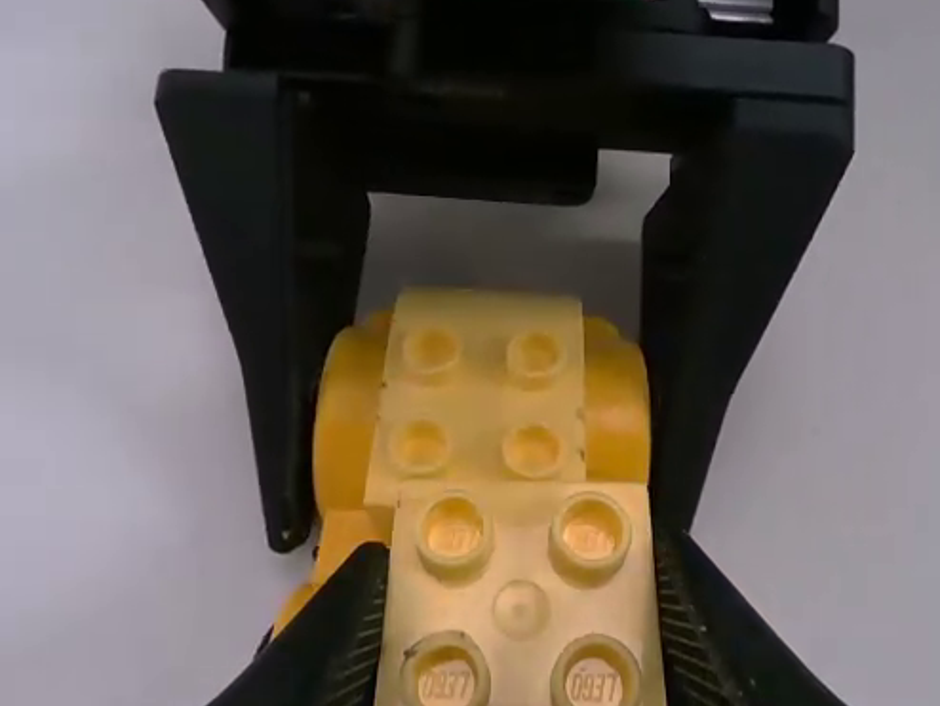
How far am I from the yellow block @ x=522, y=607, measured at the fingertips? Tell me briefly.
0.010 meters from the fingertips.
